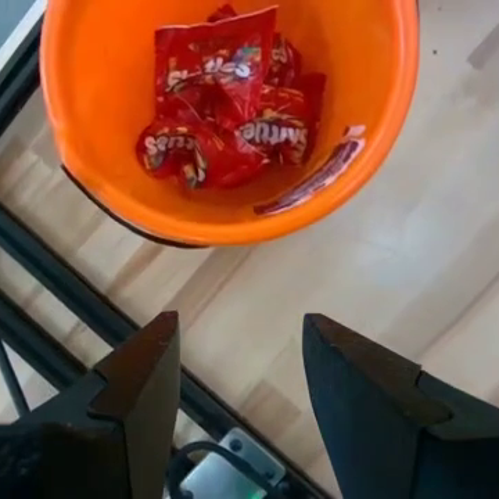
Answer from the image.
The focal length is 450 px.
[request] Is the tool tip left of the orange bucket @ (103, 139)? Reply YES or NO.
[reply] NO
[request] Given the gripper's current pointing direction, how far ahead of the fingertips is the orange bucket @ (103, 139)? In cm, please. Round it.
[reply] The forward distance from the fingertips along the gripper's pointing direction to the orange bucket @ (103, 139) is 14 cm.
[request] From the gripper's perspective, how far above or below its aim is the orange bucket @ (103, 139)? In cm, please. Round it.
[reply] The up/down offset of the orange bucket @ (103, 139) from the tool axis, in the gripper's frame, is 3 cm up.
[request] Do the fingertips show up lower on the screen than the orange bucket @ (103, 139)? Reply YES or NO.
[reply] YES.
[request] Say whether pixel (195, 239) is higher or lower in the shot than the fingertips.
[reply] Pixel (195, 239) is higher in the shot.
